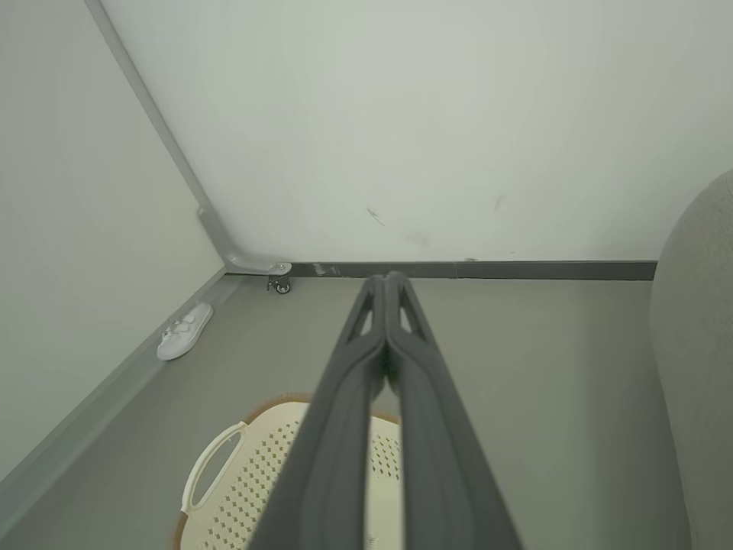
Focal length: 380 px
1. Please report the distance between the lens and the basket located at x=237, y=465. Tell me briefly.
Roughly 46.8 centimetres.
2. Compute the depth of the spot at x=241, y=263 in camera coordinates. Tell me briefly.
95.1 centimetres or so.
3. For this image, determine the depth of the spot at x=686, y=184. Answer in a sentence.
It's 55.2 centimetres away.
